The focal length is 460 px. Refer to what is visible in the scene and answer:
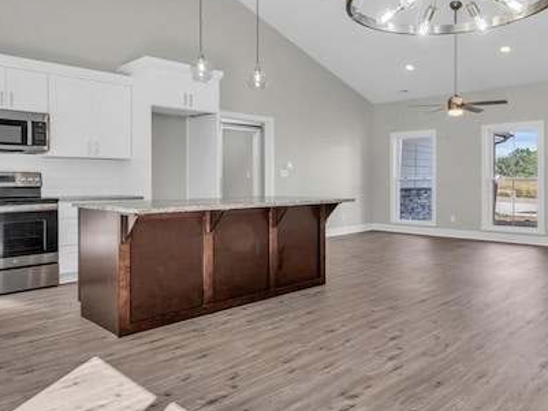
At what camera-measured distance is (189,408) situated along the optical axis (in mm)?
2350

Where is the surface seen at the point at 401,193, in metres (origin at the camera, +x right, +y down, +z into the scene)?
(2.70, -0.26, 9.50)

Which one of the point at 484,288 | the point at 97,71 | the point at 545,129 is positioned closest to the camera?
the point at 484,288

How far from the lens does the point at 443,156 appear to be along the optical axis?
340 inches

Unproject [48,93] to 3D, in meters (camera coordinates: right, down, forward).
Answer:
(-2.33, -1.18, 5.04)

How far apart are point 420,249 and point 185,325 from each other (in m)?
4.63

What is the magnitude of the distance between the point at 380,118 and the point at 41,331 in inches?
306

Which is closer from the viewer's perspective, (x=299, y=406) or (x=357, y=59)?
(x=299, y=406)

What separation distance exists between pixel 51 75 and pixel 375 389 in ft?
14.8

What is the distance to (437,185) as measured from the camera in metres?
8.78

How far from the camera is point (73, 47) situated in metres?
5.62

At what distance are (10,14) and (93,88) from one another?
3.63ft

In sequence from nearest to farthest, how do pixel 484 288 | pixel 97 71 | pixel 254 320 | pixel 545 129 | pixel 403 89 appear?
pixel 254 320 < pixel 484 288 < pixel 97 71 < pixel 545 129 < pixel 403 89

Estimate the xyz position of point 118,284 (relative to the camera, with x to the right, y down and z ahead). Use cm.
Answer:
(-108, 55, 342)

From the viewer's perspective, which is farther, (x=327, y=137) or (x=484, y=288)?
(x=327, y=137)

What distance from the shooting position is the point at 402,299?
421 centimetres

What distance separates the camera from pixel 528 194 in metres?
7.63

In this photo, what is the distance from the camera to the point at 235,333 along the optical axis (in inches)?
135

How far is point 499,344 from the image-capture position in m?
3.04

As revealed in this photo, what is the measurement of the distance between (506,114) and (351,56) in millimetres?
2914

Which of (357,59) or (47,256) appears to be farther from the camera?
(357,59)

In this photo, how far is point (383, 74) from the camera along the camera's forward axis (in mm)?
8339

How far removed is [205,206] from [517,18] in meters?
2.43
